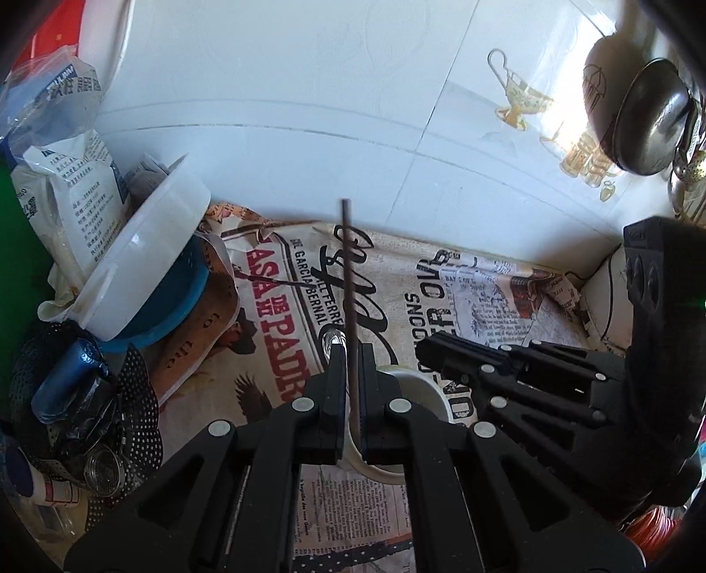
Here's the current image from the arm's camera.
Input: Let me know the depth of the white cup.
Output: Approx. 19.7 cm
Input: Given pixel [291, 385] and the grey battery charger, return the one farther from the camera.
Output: I don't see the grey battery charger anywhere in the frame.
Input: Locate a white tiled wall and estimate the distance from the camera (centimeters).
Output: [308, 88], 21.0 cm
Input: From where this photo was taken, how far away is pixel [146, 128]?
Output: Approx. 19.8 cm
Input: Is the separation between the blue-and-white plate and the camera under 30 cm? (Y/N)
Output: I don't see a blue-and-white plate.
